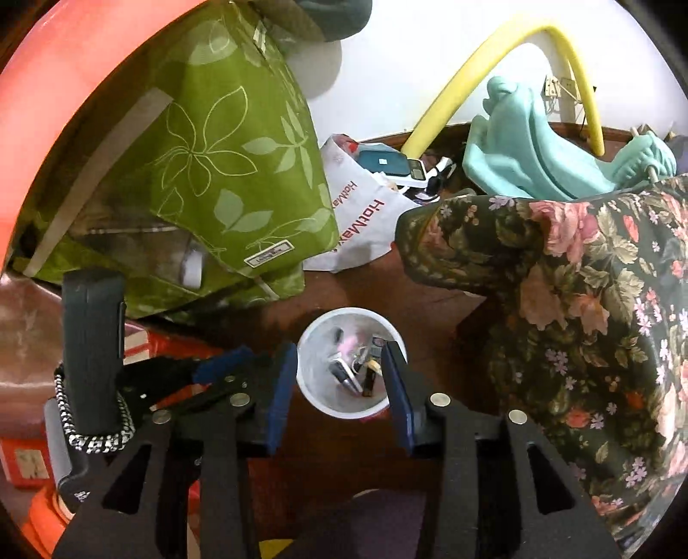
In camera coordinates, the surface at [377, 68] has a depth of 482 millimetres.
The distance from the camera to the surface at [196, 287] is 352 millimetres.
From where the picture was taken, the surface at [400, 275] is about 646 millimetres away.
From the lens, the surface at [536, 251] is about 161 millimetres away.
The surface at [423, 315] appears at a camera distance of 602 millimetres.
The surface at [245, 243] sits 274 millimetres from the camera.
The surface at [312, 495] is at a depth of 518 millimetres.
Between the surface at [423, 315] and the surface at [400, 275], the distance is 115 millimetres.
